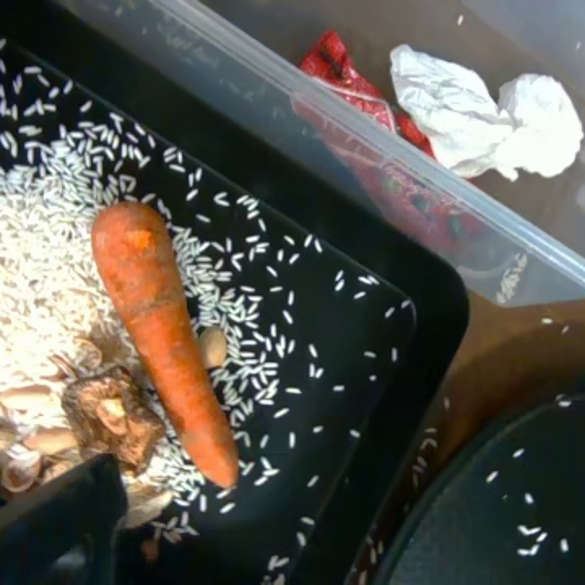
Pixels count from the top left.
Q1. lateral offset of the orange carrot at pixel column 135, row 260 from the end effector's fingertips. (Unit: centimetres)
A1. Left by 9.4 cm.

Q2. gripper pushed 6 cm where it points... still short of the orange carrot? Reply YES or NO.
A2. YES.

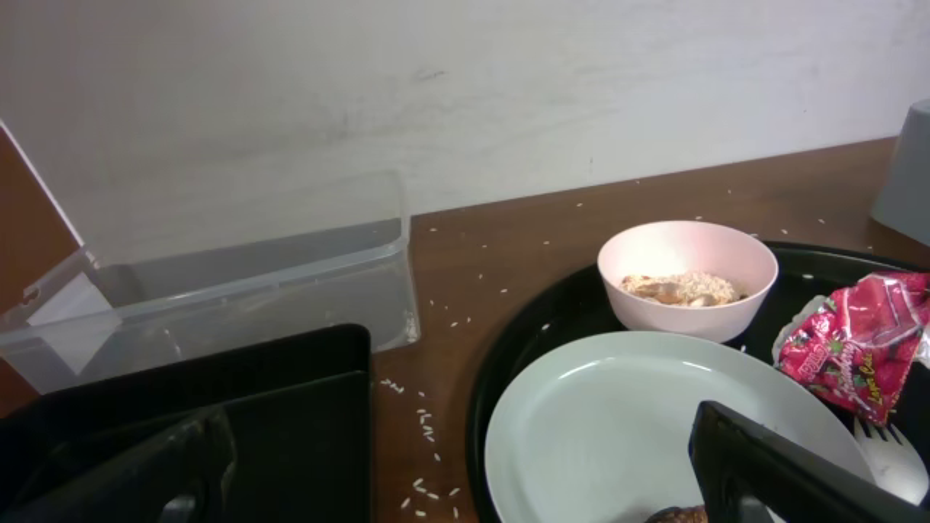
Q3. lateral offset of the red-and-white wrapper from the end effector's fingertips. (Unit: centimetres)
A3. Right by 23.9 cm.

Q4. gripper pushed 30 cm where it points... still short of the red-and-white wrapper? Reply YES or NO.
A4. NO.

